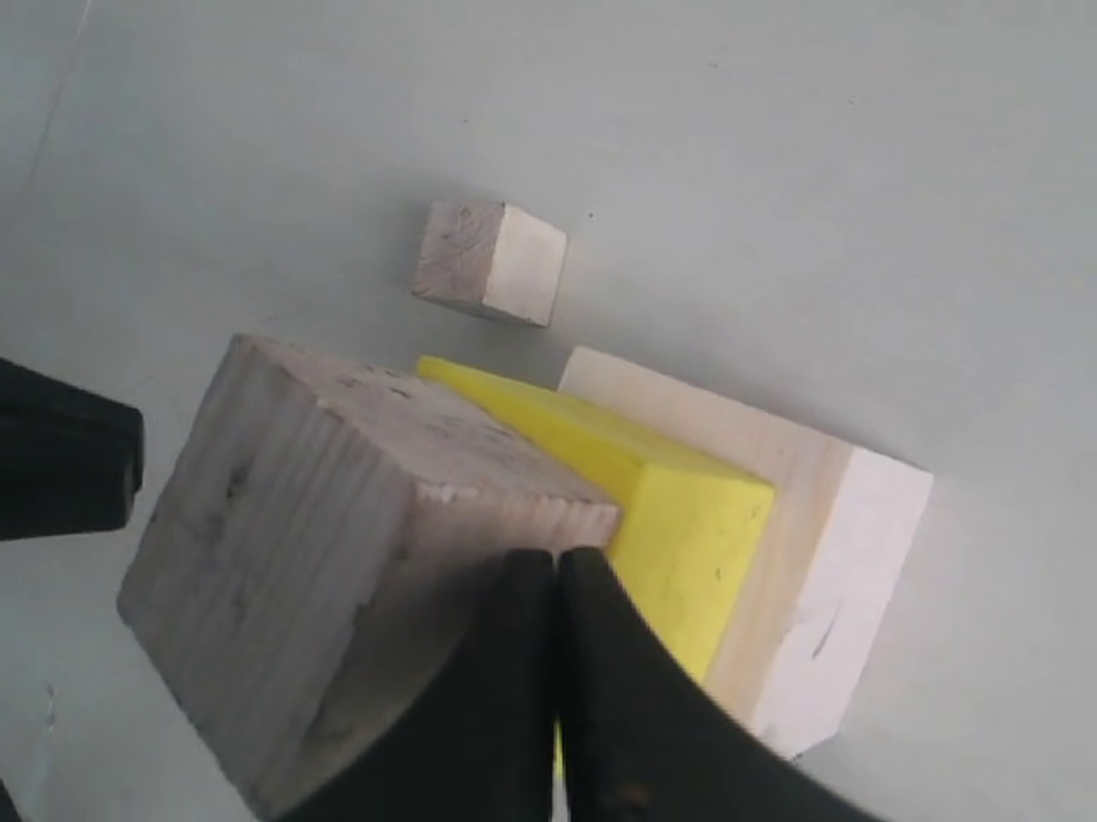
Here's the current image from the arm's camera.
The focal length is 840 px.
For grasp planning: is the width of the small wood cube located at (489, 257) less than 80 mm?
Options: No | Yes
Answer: Yes
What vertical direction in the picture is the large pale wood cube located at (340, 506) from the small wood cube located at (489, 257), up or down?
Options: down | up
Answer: down
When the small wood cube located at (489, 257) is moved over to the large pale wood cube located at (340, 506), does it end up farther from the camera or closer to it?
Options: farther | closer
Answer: closer
